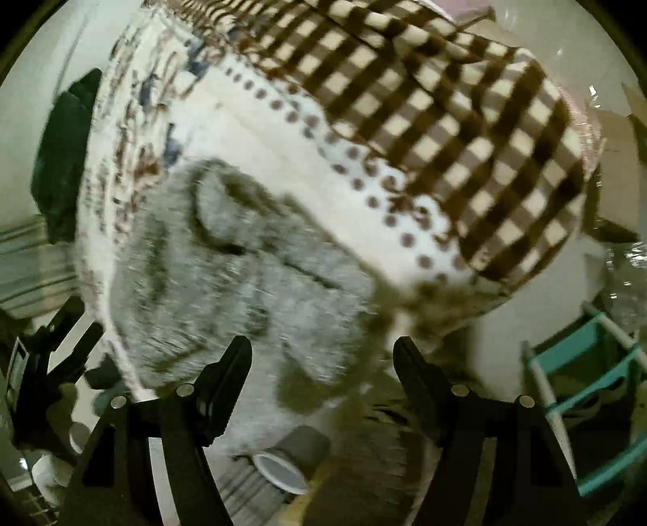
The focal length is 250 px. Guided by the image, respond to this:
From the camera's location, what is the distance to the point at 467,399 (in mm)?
70
